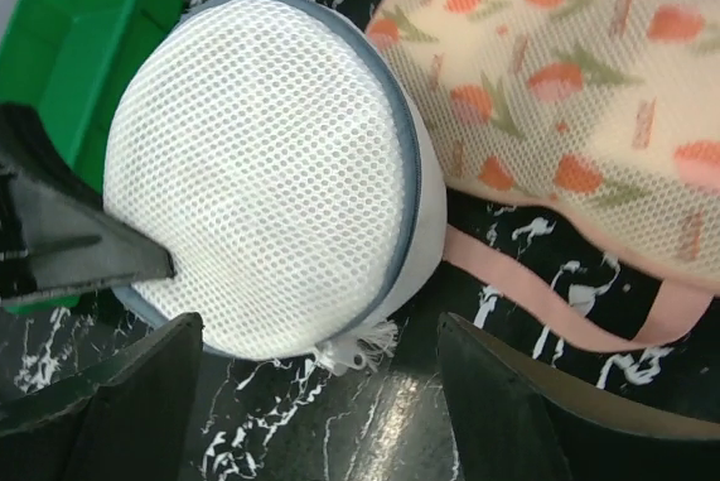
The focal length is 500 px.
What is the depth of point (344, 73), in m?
0.195
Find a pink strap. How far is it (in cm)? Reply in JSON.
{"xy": [679, 306], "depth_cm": 23.0}
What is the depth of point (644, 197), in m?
0.224
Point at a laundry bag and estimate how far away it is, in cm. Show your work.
Pixel: (270, 154)
Opposite edges: (207, 344), (350, 24)
Size in pixels = sqrt((350 - 207)**2 + (344 - 24)**2) = 350 px
Real size ~ 15.5 cm
Distance = focal length * real size / size in pixels = 500 * 15.5 / 350 = 22.1 cm
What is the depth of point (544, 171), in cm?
25.4
